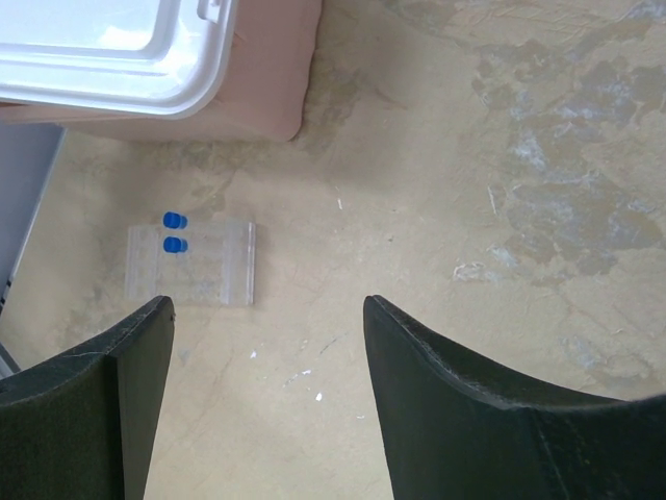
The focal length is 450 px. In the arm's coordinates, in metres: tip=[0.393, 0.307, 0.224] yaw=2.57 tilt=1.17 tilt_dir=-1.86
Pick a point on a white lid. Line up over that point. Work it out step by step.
White lid: pixel (127, 56)
Spot straight below the gripper: (431, 323)
Offset right in the image ≈ -0.124 m
Offset up in the image ≈ 0.157 m
Image right, in the arm's axes = (cos(yaw), sin(yaw)) = (cos(2.57), sin(2.57)) = (-0.841, 0.541)
Image up, in the arm's axes = (-sin(yaw), cos(yaw)) = (-0.541, -0.841)
Move = offset right × image right + offset up × image up = -0.124 × (-0.841, 0.541) + 0.157 × (-0.541, -0.841) = (0.019, -0.199) m
New position = tip + move = (0.393, 0.307) + (0.019, -0.199) = (0.412, 0.108) m
Length of the move = √(0.019² + (-0.199)²) = 0.200 m
Lined up before moving (within 0.02 m)? 0.200 ≥ 0.02, so no
